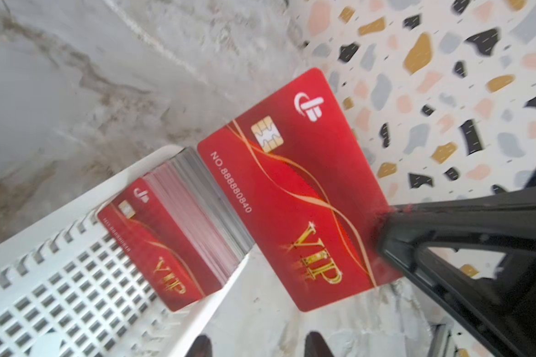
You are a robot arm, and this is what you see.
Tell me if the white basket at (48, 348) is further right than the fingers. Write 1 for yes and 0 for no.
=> 0
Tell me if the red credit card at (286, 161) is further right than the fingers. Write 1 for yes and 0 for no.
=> 1
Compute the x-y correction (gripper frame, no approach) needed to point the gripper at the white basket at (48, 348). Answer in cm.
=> To center the white basket at (48, 348) on the tool axis, the gripper moves 11.7 cm left and 7.0 cm down.
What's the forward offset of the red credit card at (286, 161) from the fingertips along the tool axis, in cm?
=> The along-axis distance from the fingertips to the red credit card at (286, 161) works out to 4.1 cm.
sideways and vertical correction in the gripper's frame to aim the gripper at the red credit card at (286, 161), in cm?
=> To line the gripper up with the red credit card at (286, 161) in its own frame, it should move 1.0 cm right and 4.1 cm up.
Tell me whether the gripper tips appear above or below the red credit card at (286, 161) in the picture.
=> In the picture, the gripper tips are below the red credit card at (286, 161).
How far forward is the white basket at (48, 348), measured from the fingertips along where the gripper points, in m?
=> Measured along the approach axis, the fingertips are short of the white basket at (48, 348) by 0.050 m.
